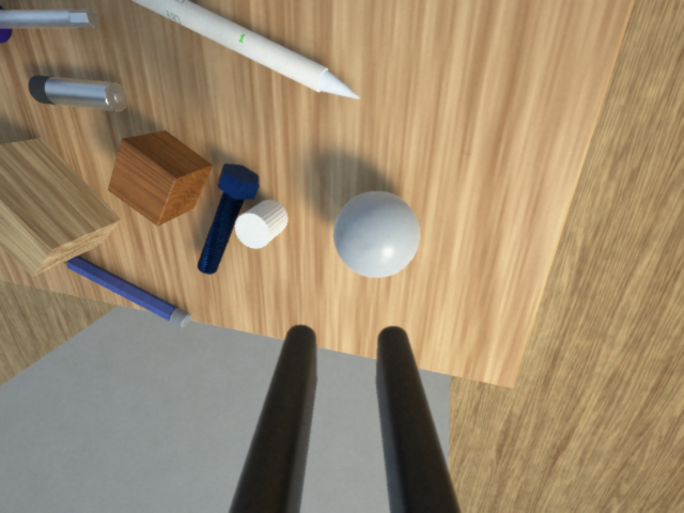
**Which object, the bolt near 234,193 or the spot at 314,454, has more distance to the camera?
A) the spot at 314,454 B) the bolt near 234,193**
A

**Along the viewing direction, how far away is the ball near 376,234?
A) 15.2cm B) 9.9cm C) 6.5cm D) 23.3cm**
A

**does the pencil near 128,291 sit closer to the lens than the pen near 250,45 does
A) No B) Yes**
A

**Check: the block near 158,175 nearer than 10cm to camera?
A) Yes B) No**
B

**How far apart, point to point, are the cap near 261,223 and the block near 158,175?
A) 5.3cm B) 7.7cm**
A

